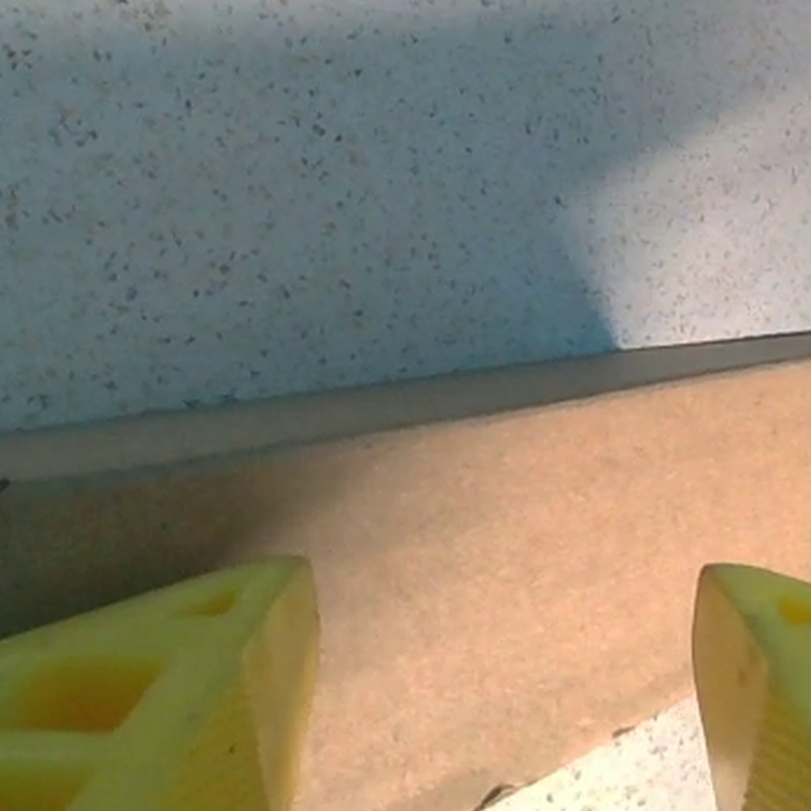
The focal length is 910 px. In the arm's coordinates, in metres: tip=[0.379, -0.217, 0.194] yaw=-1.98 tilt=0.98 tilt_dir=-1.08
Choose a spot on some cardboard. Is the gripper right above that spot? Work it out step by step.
Cardboard: pixel (508, 529)
Spot straight below the gripper: (378, 592)
Gap right in the picture: about 0.020 m
Gap up in the picture: about 0.007 m
Picture right, in the arm's axes = (cos(yaw), sin(yaw)) = (cos(-1.98), sin(-1.98)) = (-0.398, -0.917)
Picture up, in the arm's axes = (-sin(yaw), cos(yaw)) = (0.917, -0.398)
Move = gap right * picture right + gap up * picture up = 0.020 * (-0.398, -0.917) + 0.007 * (0.917, -0.398) = (-0.002, -0.021) m
New position = tip + move = (0.379, -0.217) + (-0.002, -0.021) = (0.377, -0.238) m
Distance to move = sqrt((-0.002)^2 + (-0.021)^2) = 0.021 m
Lined up (within 0.02 m)? 0.021 >= 0.02, so no
